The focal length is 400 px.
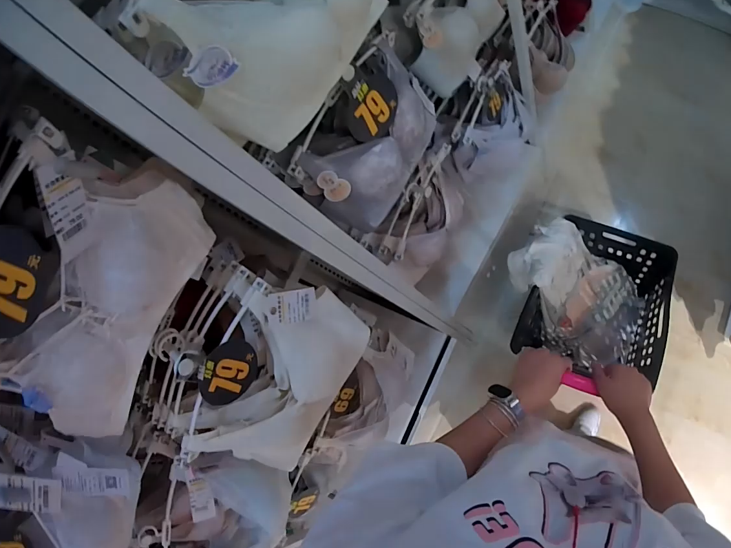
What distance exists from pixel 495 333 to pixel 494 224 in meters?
0.556

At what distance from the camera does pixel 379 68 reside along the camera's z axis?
585 millimetres

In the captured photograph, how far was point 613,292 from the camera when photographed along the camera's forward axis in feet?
3.549

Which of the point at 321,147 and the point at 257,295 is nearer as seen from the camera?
the point at 257,295

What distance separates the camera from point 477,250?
1.146 metres

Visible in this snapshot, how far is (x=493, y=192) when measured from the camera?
43.65 inches

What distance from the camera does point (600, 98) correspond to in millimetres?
1484

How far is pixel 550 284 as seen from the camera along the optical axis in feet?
3.137

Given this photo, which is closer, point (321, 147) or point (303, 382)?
point (303, 382)

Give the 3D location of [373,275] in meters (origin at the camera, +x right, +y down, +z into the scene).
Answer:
(0.013, 0.002, 0.684)

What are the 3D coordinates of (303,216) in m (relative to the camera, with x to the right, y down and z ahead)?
(-0.083, -0.074, 0.513)

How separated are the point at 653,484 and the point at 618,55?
2.011 metres

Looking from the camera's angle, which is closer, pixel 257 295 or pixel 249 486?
pixel 257 295

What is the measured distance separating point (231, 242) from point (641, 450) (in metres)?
0.710

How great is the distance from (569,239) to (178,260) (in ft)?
3.106

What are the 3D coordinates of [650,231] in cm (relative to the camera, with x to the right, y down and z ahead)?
(109.2, -18.8, 125.8)

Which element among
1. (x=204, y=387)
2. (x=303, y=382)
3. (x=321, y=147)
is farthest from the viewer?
(x=321, y=147)

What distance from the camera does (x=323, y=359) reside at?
0.584m

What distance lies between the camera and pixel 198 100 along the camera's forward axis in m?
0.349

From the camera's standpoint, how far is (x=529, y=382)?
0.521 meters

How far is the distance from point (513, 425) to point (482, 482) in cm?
19.1

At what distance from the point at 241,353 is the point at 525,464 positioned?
37.7 cm

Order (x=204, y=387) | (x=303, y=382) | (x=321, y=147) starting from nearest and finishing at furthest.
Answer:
(x=204, y=387) < (x=303, y=382) < (x=321, y=147)
